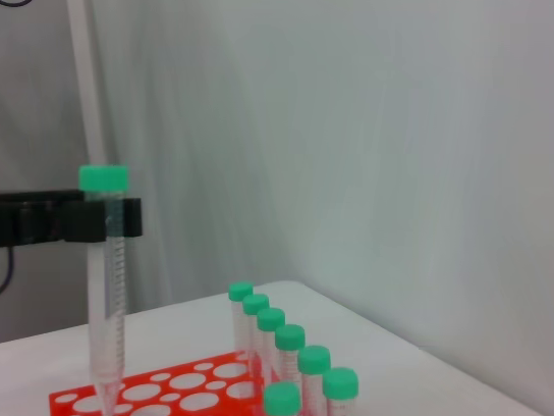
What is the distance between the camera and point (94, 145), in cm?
Approximately 167.9 cm

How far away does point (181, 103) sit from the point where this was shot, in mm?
Approximately 1150 mm

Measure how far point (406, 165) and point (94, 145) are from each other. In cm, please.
Approximately 122.8 cm

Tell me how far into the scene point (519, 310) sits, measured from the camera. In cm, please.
Approximately 53.2 cm

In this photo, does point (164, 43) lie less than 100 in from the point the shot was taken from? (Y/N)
Y

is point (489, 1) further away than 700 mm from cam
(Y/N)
N

